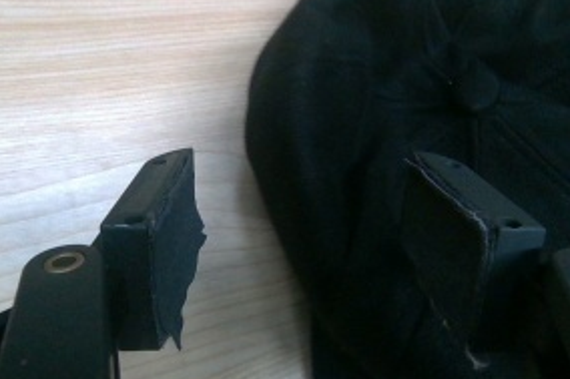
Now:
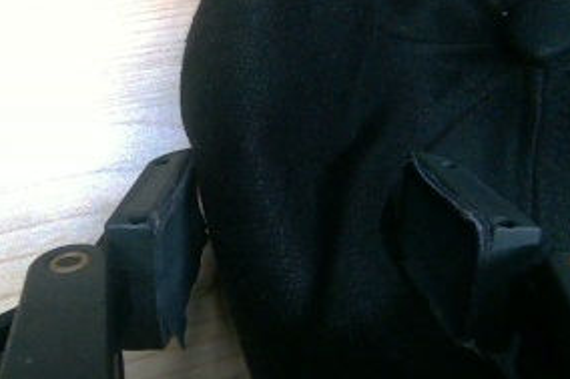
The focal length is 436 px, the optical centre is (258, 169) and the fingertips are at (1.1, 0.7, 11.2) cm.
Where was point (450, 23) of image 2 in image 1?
[415, 89]
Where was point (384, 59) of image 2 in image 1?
[374, 112]
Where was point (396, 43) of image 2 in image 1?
[380, 102]
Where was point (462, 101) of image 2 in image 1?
[427, 141]
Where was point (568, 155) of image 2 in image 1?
[499, 176]
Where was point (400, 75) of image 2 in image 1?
[384, 123]
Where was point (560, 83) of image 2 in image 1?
[489, 127]
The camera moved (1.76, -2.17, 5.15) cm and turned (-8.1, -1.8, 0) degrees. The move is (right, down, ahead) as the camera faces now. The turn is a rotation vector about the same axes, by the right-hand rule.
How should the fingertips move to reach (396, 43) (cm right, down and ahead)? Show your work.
Match in image 1: (380, 102)
Lens distortion: small
With the camera's turn undone = (380, 102) rotated by (8.1, 1.8, 0) degrees = (399, 36)
Shift in y = 36 - 43 = -7 px, too small to triangulate
Estimated depth ~ 14.5 cm
Right of the camera = (x - centre x) * depth / focal length = (396 - 258) * 14.5 / 436 = 4.6 cm
Down from the camera = (y - centre y) * depth / focal length = (43 - 169) * 14.5 / 436 = -4.2 cm
From the fingertips = (right, down, depth) - fingertips = (4.6, -4.2, 14.5) - (1.1, 0.7, 11.2) = (3.5, -4.9, 3.3) cm
If I closed now, would that point be between the fingertips? no
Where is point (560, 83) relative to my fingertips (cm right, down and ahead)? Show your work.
Match in image 1: (489, 127)
Lens distortion: too large to triangulate
Estimated depth ~ 15.5 cm
Right of the camera ~ 10.9 cm
Down from the camera ~ -3.1 cm
From the fingertips = (right, down, depth) - fingertips = (10.9, -3.1, 15.5) - (1.1, 0.7, 11.2) = (9.8, -3.8, 4.3) cm
If I closed now, would that point be between the fingertips? no
